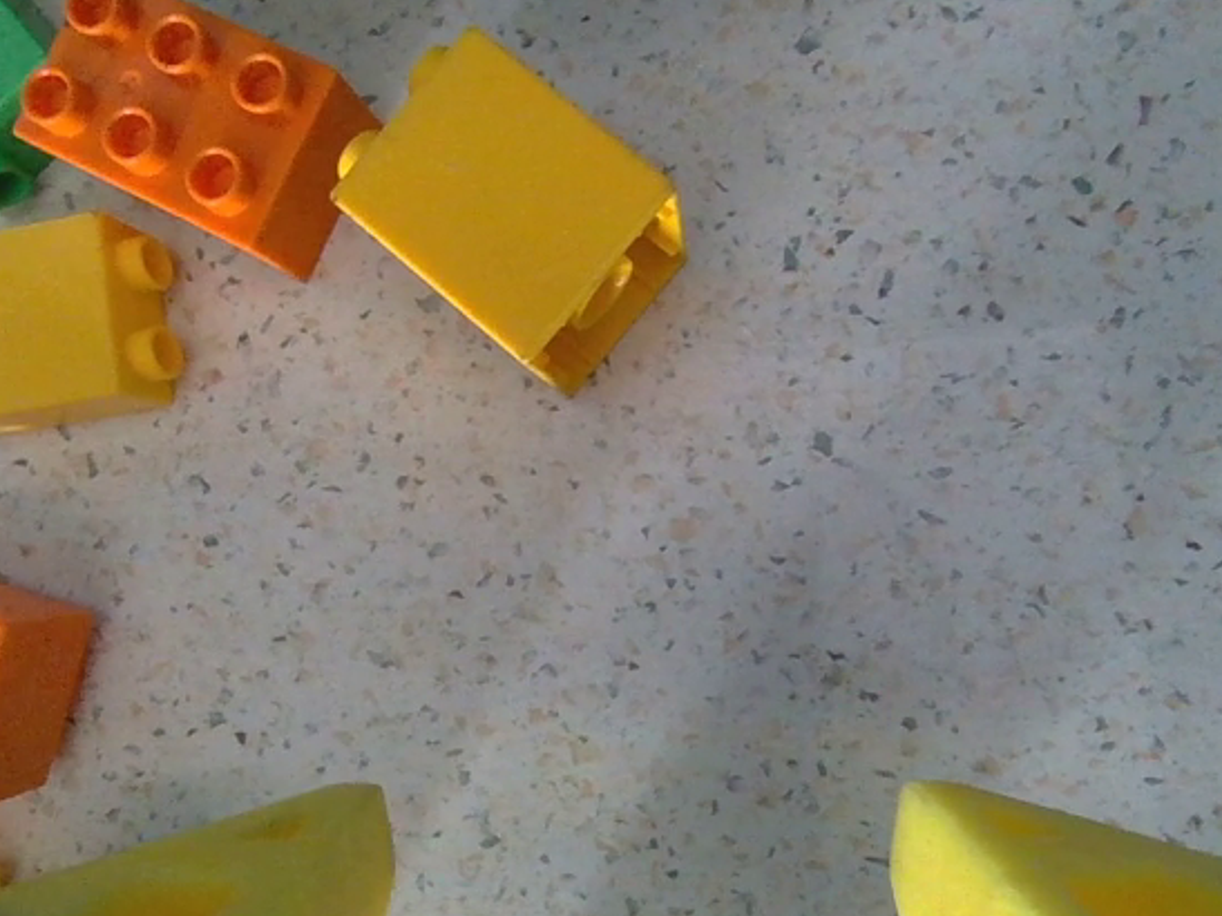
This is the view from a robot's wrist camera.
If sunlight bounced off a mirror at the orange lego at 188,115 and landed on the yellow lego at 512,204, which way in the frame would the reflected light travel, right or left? Right.
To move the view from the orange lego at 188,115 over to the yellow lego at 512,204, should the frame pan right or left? Right.
